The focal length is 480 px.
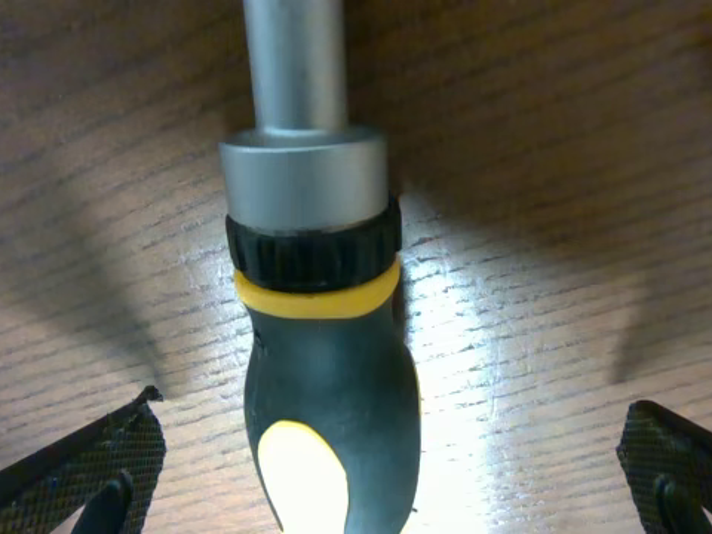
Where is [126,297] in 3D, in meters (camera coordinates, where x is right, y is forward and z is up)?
(-0.042, 0.092, -0.006)

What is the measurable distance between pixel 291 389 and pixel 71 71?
5.6 cm

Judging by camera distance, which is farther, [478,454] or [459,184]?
[478,454]

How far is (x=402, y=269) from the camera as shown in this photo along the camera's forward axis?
0.283 feet

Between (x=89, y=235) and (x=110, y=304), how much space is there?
0.015 meters

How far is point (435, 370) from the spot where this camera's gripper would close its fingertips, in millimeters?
17

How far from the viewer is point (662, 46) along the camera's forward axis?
0.217 ft

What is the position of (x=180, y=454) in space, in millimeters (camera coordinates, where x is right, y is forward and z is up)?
(-40, 114, -43)

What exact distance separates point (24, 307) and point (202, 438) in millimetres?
45

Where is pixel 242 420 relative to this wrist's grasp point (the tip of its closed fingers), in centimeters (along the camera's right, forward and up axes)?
(-3.1, 1.3, 0.1)

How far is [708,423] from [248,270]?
10.9 cm

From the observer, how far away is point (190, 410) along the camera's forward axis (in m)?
0.106

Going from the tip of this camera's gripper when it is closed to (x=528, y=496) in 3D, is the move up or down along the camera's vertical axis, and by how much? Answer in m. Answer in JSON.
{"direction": "down", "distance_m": 0.024}

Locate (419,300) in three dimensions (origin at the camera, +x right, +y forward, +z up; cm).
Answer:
(1.2, 9.0, -0.6)

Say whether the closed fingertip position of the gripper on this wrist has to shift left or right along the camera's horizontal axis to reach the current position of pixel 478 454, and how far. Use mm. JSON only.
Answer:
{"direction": "right", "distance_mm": 23}

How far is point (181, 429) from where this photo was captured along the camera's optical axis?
0.359ft

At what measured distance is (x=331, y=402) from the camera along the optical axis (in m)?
0.066

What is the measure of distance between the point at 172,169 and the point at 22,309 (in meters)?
0.043

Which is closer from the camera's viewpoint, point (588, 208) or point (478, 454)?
point (588, 208)

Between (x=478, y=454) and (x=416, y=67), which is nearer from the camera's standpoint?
(x=416, y=67)

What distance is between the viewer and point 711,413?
10.2cm

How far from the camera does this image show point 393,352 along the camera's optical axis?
7.1cm

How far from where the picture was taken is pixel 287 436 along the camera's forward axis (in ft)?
0.228

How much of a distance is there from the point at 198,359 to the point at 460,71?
0.073 m

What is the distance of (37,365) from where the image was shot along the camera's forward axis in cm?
10.1
